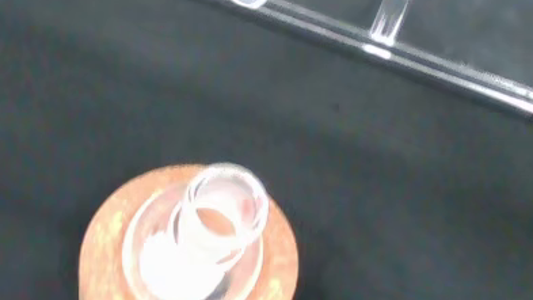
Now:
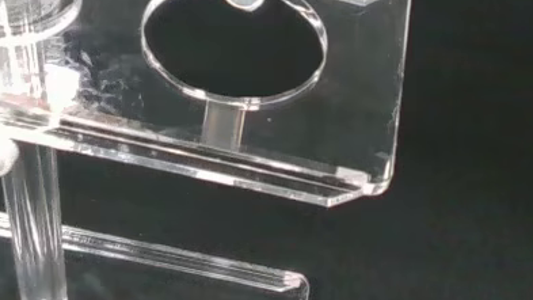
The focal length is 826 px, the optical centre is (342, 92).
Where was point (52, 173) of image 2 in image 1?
out of view
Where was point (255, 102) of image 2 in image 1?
out of view
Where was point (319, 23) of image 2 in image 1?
out of view
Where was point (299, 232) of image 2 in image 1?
out of view
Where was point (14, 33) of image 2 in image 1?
out of view
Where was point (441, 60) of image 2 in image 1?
out of view
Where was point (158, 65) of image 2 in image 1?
out of view
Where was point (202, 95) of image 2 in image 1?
out of view
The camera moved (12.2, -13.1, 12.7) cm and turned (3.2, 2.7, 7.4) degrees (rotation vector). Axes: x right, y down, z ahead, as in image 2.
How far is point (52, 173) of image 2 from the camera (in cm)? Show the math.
Match in image 1: out of view, so can't triangulate
Estimated depth ~ 25.2 cm
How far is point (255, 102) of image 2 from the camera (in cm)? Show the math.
Match in image 1: out of view, so can't triangulate
Estimated depth ~ 19.0 cm
